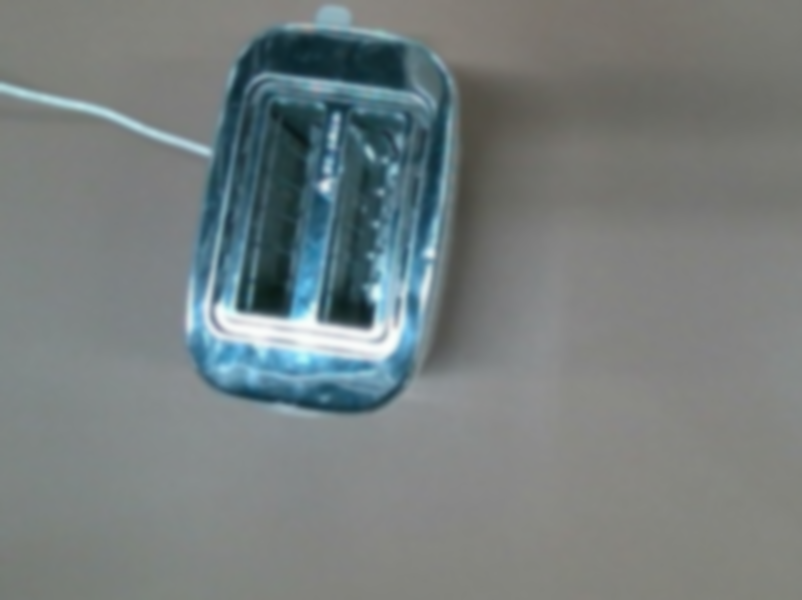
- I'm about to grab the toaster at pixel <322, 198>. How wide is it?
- approximately 6.2 inches
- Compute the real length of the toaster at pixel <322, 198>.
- approximately 9.7 inches
